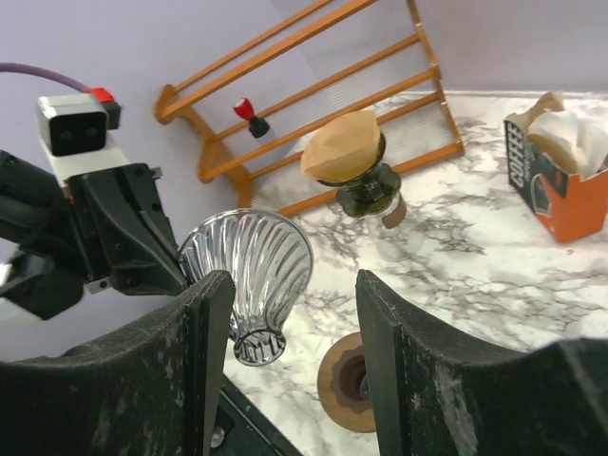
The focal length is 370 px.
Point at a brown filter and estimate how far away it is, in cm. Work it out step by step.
Position in the image: (340, 152)
Edges: (302, 169), (379, 131)
Size in the image = √((379 − 302)² + (169 − 131)²) = 86 px
Real size ≈ 10.7 cm
Distance = focal length × real size ÷ size in the image = 370 × 10.7 ÷ 86 = 46.0 cm
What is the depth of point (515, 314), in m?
0.48
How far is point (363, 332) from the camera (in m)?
0.13
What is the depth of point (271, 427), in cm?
55.6
